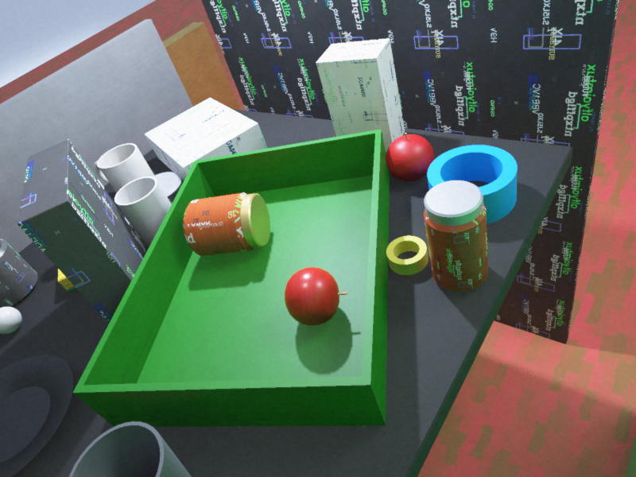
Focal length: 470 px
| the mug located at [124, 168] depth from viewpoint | 81.6 centimeters |
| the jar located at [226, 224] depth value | 61.7 centimeters |
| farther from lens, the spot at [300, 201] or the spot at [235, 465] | the spot at [300, 201] |
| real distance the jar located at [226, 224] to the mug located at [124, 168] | 31.0 centimeters |
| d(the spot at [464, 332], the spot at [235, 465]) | 26.2 centimeters |
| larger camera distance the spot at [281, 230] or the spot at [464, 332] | the spot at [281, 230] |
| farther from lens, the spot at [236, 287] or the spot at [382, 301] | the spot at [236, 287] |
